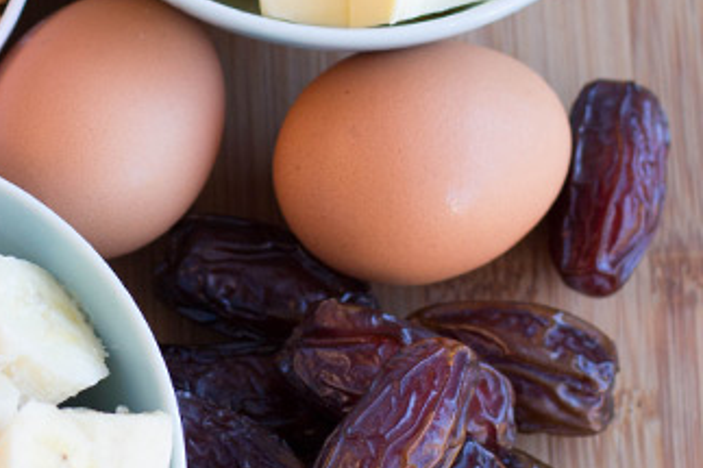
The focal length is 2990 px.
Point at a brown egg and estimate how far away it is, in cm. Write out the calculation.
Position in the image: (421, 159)
Edges: (277, 192), (569, 127)
Span in the image = sqrt((569 - 277)^2 + (192 - 127)^2) = 299 px
Actual span ≈ 5.7 cm
Distance from the camera = focal length * actual span / span in the image = 2990 * 5.7 / 299 = 57.0 cm
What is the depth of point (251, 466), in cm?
56.2
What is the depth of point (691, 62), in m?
0.621
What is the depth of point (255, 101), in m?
0.615
